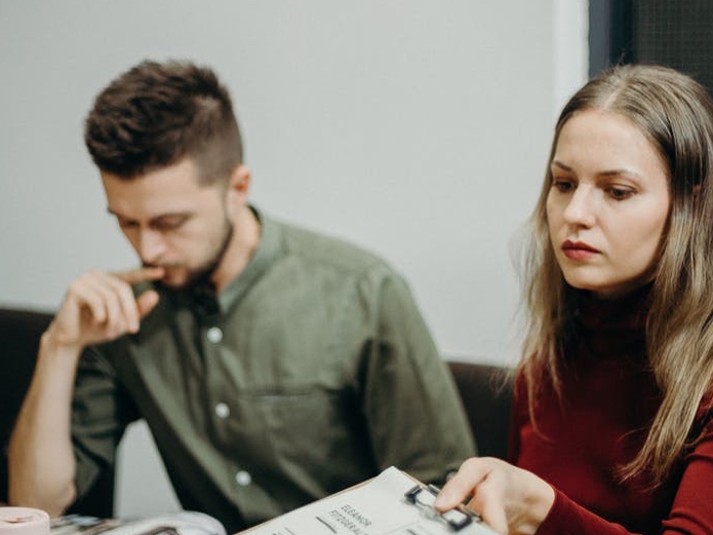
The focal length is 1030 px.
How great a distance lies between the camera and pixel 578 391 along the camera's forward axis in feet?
4.39

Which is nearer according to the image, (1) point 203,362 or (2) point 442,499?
(2) point 442,499

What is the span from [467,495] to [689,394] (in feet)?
0.99

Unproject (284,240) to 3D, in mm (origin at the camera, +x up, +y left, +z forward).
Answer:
(45, 121, 1735)

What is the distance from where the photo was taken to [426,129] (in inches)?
83.3

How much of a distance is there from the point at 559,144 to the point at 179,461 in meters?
0.81

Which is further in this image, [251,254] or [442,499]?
[251,254]

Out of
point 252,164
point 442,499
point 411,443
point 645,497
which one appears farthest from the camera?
point 252,164

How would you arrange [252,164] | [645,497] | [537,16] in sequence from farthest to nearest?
1. [252,164]
2. [537,16]
3. [645,497]

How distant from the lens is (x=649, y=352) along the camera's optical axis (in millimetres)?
1244

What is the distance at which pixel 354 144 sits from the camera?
221cm

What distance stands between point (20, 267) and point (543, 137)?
1652 mm

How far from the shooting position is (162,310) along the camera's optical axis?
5.62ft

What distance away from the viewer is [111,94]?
1.60 metres

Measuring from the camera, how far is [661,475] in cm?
118

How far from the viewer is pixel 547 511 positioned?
111 centimetres

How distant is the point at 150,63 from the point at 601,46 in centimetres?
83

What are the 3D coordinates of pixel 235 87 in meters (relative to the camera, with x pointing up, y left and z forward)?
(0.42, 0.28, 2.41)

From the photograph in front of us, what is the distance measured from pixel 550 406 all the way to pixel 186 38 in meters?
1.50

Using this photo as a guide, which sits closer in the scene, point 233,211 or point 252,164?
point 233,211

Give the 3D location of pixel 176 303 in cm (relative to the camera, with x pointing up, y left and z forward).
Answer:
(-6, 30, 170)

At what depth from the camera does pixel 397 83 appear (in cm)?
214

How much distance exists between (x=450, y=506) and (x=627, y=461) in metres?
0.33
